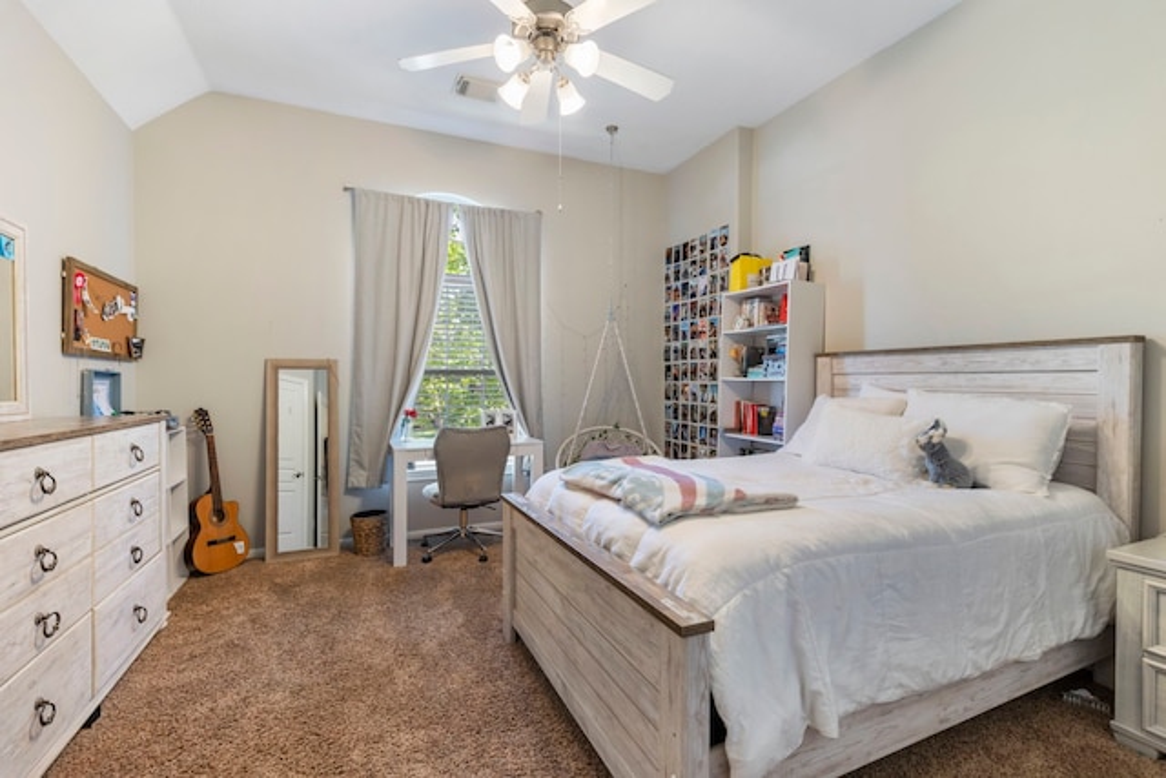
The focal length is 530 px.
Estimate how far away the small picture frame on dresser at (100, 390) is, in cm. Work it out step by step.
Opposite edges: (98, 369), (98, 417)
Actual size ≈ 23.6 cm
Size in the image = 417 − 369 = 48 px
Distance = focal length × actual size ÷ size in the image = 530 × 23.6 ÷ 48 = 260.6 cm
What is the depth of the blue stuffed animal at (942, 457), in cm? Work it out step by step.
Opposite edges: (933, 420), (970, 488)
Actual size ≈ 28.9 cm
Size in the image = √((970 − 933)² + (488 − 420)²) = 77 px
Distance = focal length × actual size ÷ size in the image = 530 × 28.9 ÷ 77 = 198.9 cm
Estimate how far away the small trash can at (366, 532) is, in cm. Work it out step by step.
Opposite edges: (368, 509), (368, 556)
Actual size ≈ 30.3 cm
Size in the image = 556 − 509 = 47 px
Distance = focal length × actual size ÷ size in the image = 530 × 30.3 ÷ 47 = 341.7 cm
